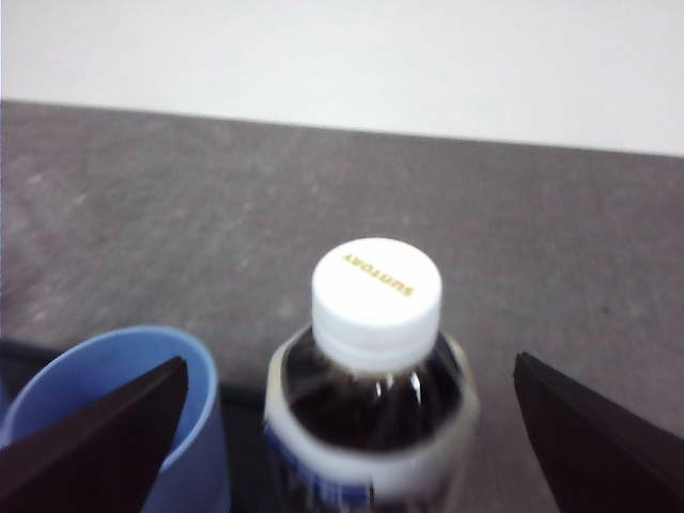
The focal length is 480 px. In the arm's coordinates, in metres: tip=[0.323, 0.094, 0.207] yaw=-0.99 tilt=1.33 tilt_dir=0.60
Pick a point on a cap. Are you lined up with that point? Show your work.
Cap: pixel (377, 285)
Spot straight below the gripper: (354, 370)
Error right in the picture ≈ 0.007 m
Error up in the picture ≈ 0.002 m
Picture right, in the arm's axes = (cos(yaw), sin(yaw)) = (cos(-0.99), sin(-0.99)) = (0.549, -0.836)
Picture up, in the arm's axes = (-sin(yaw), cos(yaw)) = (0.836, 0.549)
Move = error right · picture right + error up · picture up = 0.007 · (0.549, -0.836) + 0.002 · (0.836, 0.549) = (0.006, -0.005) m
Goal = tip + move = (0.323, 0.094) + (0.006, -0.005) = (0.329, 0.089) m
Length of the move = √(0.006² + (-0.005)²) = 0.008 m
Lined up (within 0.02 m)? 0.008 < 0.02, so yes
